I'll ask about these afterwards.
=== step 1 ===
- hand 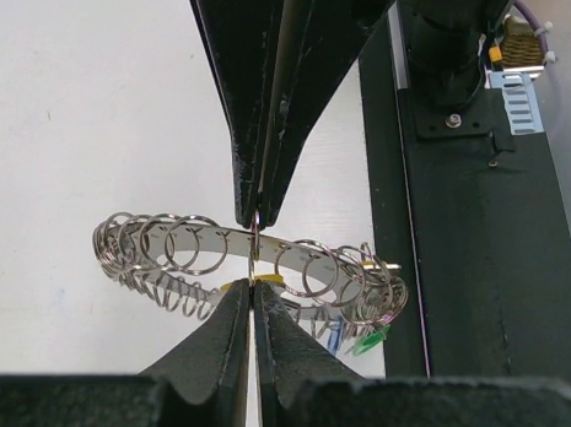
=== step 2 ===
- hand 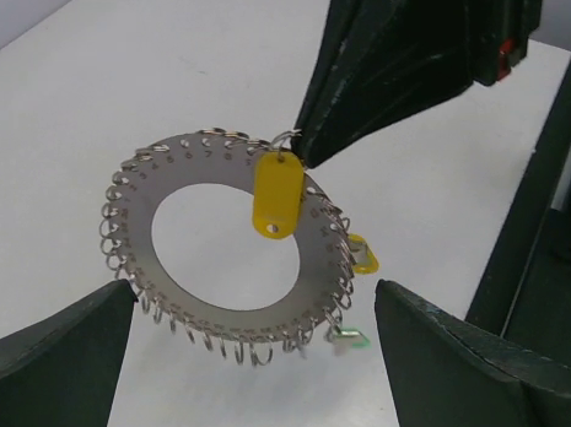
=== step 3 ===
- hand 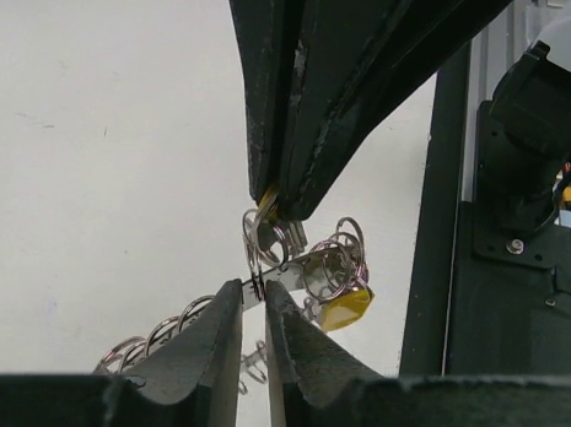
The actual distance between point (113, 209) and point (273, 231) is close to 37.8 centimeters.
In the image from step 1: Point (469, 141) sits 47.2 centimeters from the camera.
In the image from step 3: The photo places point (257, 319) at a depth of 40.8 centimeters.
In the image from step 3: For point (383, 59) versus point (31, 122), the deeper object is point (31, 122).
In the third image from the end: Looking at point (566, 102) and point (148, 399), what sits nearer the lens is point (148, 399).
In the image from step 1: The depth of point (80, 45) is 56.9 centimeters.
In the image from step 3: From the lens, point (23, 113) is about 55.1 centimeters away.
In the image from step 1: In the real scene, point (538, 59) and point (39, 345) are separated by 56.3 centimeters, point to point.
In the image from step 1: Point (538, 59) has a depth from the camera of 50.2 centimeters.
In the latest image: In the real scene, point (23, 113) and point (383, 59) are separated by 56.3 centimeters, point to point.
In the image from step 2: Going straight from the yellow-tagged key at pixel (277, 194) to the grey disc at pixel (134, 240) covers 10.8 centimeters.
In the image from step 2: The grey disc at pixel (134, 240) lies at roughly 29.1 centimeters from the camera.
